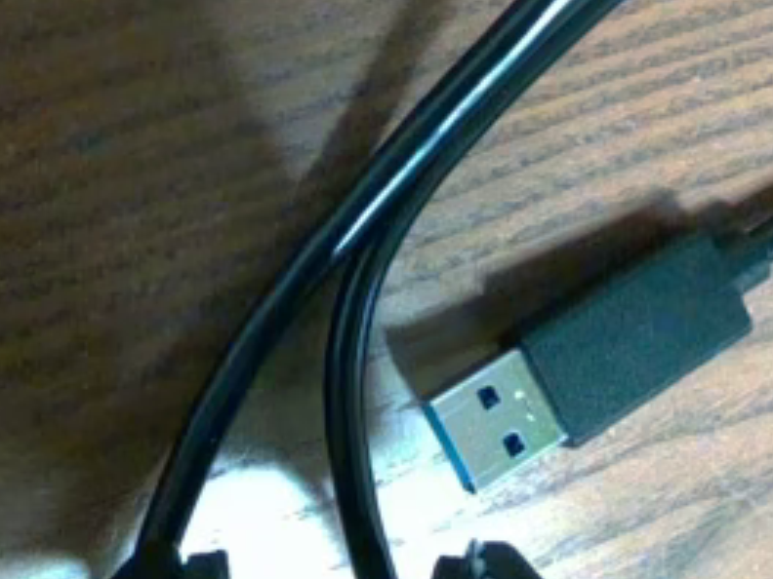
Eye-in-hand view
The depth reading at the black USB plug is 4.4 in.
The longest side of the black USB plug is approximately 1.7 in.
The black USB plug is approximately 0.6 in in width.
